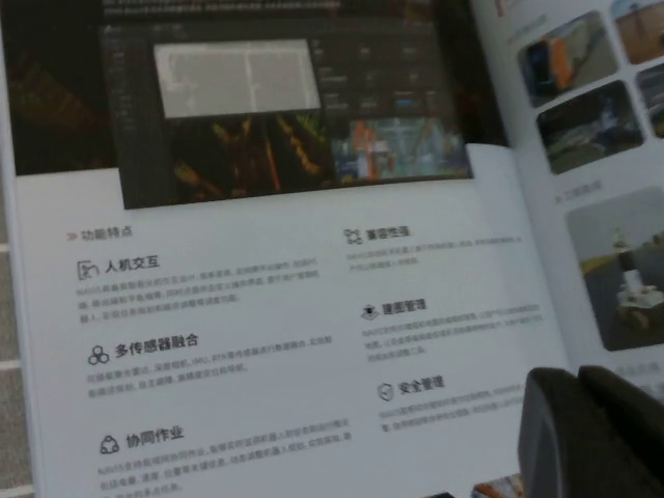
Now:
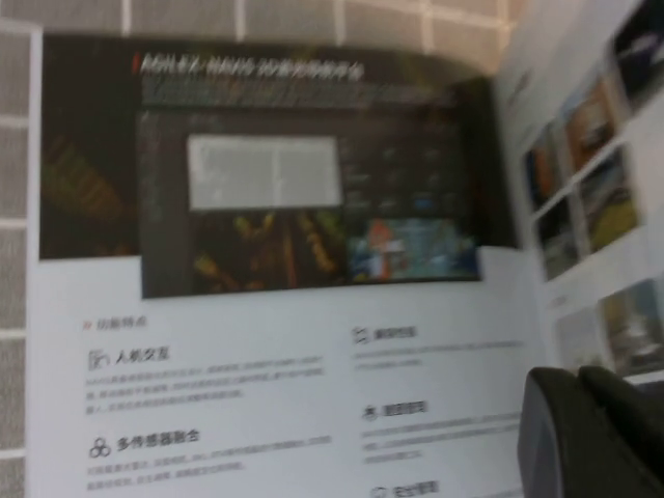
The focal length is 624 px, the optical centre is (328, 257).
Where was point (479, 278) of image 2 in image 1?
[470, 176]
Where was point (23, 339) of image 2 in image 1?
[7, 254]
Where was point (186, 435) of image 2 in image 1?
[184, 339]
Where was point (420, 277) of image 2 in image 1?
[408, 176]
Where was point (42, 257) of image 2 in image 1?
[18, 174]
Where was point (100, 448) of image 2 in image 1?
[98, 356]
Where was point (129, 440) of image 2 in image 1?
[127, 346]
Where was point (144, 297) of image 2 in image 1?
[127, 207]
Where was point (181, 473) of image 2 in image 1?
[183, 377]
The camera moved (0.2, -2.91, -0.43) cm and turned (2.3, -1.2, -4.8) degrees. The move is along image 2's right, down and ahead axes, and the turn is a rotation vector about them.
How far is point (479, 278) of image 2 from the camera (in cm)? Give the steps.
In image 1: (470, 176)
Lens distortion: small
Without the rotation = (470, 176) rotated by (-2.3, 1.2, 4.8) degrees = (488, 214)
Disparity in y = 214 − 278 = -64 px
Pixels from centre = 214 − 257 = -43 px
Depth = (focal length × move down − pixels from centre × move ahead) / disparity = (624 × (-2.91) − (-43) × (-0.43)) / (-64) = (-1815.84 − 18.49) / (-64) = -1834.33 / (-64) = 28.7 cm
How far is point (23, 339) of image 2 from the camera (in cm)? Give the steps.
In image 1: (7, 254)
Lens distortion: small
Without the rotation = (7, 254) rotated by (-2.3, 1.2, 4.8) degrees = (24, 253)
Disparity in y = 253 − 339 = -86 px
Pixels from centre = 253 − 257 = -4 px
Depth = (focal length × move down − pixels from centre × move ahead) / disparity = (624 × (-2.91) − (-4) × (-0.43)) / (-86) = (-1815.84 − 1.72) / (-86) = -1817.56 / (-86) = 21.1 cm
